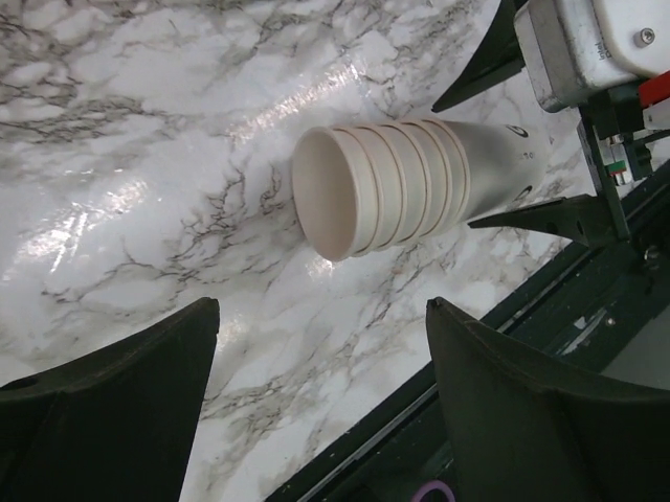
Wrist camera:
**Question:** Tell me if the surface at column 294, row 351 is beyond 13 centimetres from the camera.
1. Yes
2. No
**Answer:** 1. Yes

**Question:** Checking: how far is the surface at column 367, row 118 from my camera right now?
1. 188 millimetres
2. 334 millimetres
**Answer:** 2. 334 millimetres

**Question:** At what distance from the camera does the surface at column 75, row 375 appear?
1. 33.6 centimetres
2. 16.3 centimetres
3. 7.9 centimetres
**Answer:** 3. 7.9 centimetres

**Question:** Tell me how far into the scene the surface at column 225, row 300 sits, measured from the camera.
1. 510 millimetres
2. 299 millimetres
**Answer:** 2. 299 millimetres

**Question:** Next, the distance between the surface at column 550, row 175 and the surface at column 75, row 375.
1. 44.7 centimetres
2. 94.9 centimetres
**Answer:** 1. 44.7 centimetres

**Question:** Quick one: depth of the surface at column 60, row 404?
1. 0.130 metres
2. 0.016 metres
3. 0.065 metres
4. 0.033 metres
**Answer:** 3. 0.065 metres

